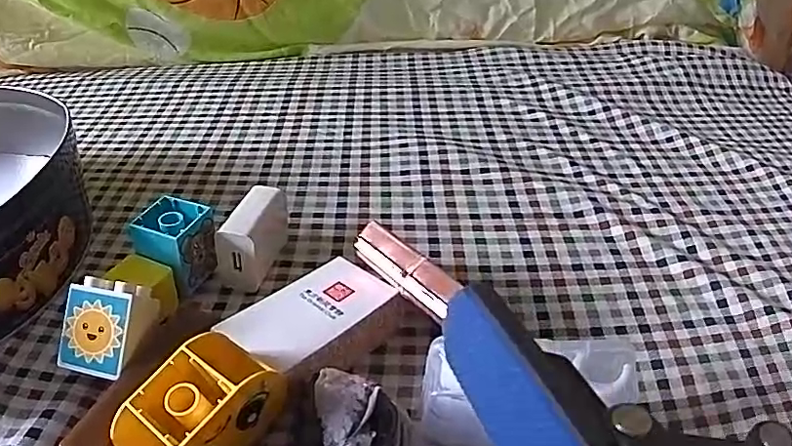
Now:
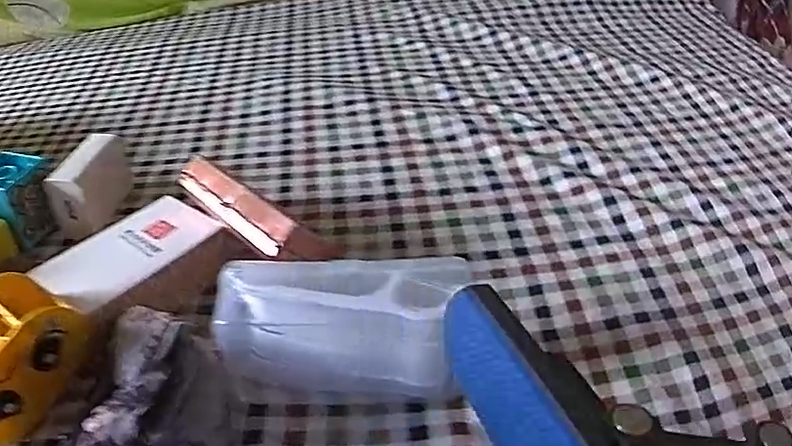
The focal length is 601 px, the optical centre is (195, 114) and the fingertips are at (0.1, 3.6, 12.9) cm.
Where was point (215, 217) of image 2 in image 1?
[391, 283]
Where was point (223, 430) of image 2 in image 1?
out of view
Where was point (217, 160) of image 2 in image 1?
[364, 218]
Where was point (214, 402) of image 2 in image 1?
out of view
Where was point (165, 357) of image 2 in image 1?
[367, 420]
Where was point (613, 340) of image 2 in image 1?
[718, 411]
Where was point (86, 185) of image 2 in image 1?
[256, 239]
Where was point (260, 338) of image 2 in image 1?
[445, 402]
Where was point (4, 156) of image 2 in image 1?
[164, 200]
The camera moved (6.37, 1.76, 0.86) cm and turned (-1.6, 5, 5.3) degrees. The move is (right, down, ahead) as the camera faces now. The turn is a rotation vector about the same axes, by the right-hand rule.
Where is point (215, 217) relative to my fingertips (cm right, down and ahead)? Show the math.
Match in image 1: (391, 283)
Lens distortion: too large to triangulate
Estimated depth ≈ 25.2 cm
Right of the camera = (x - centre x) * depth / focal length = (215 - 195) * 25.2 / 601 = 0.8 cm
Down from the camera = (y - centre y) * depth / focal length = (217 - 114) * 25.2 / 601 = 4.3 cm
Offset = (right, down, depth) - fingertips = (0.8, 4.3, 25.2) - (0.1, 3.6, 12.9) = (0.7, 0.7, 12.3) cm
Between the fingers? no
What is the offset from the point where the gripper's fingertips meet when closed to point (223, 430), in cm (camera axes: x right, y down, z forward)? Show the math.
Match in image 1: out of view, so can't triangulate
Estimated depth ≈ 17.4 cm
Right of the camera ≈ 0.9 cm
Down from the camera ≈ 10.2 cm
Offset = (right, down, depth) - fingertips = (0.9, 10.2, 17.4) - (0.1, 3.6, 12.9) = (0.8, 6.6, 4.5) cm
Between the fingers? no
